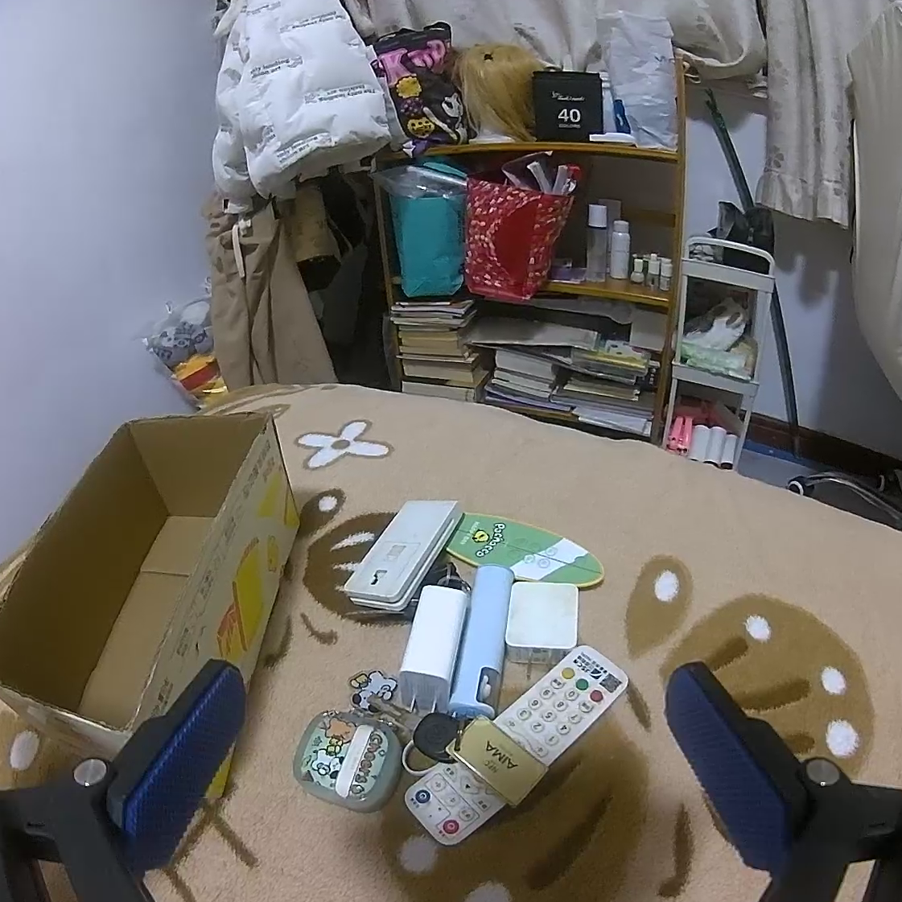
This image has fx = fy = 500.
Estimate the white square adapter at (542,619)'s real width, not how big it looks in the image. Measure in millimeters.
45 millimeters
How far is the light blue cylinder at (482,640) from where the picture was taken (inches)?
12 inches
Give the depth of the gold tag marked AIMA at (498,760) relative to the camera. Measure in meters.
0.24 meters
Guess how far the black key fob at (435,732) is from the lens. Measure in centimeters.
26 centimeters
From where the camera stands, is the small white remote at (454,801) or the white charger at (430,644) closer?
The small white remote
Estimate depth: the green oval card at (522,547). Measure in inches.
15 inches
